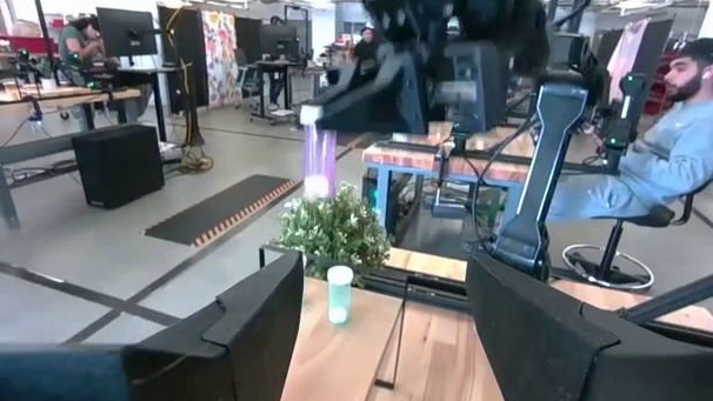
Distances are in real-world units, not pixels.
The distance separating point [52, 11] and point [698, 184] is roughly 18 feet.
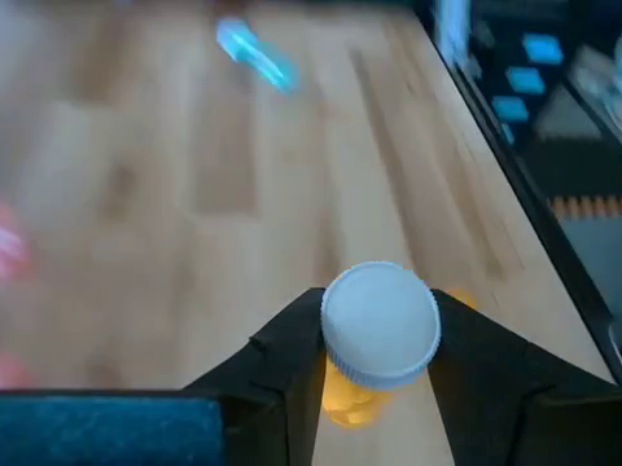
The distance separating point [127, 435] and point [205, 121] is roughly 1 foot.
